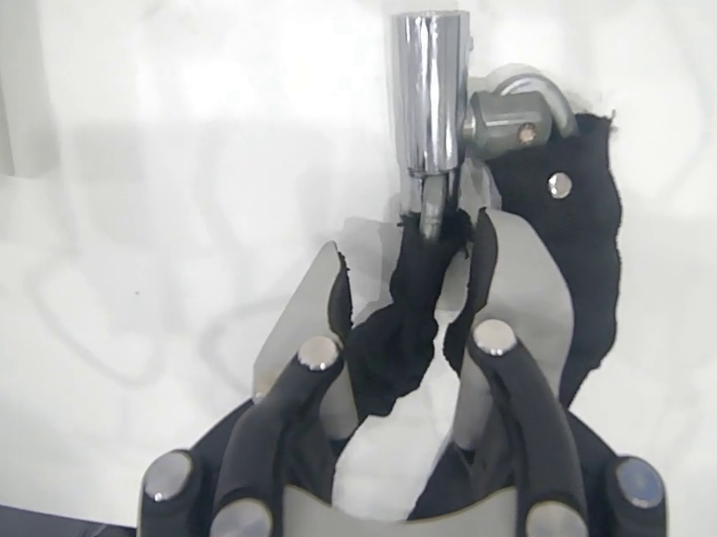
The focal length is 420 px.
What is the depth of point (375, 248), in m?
0.134
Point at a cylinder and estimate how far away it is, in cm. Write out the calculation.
Location: (428, 42)
Endpoints: (429, 11), (434, 174)
Size in pixels = sqrt((434 - 429)^2 + (174 - 11)^2) = 163 px
Actual size: about 3.6 cm
Depth = focal length * actual size / size in pixels = 420 * 3.6 / 163 = 9.3 cm
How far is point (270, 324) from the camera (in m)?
0.152
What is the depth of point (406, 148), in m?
0.104
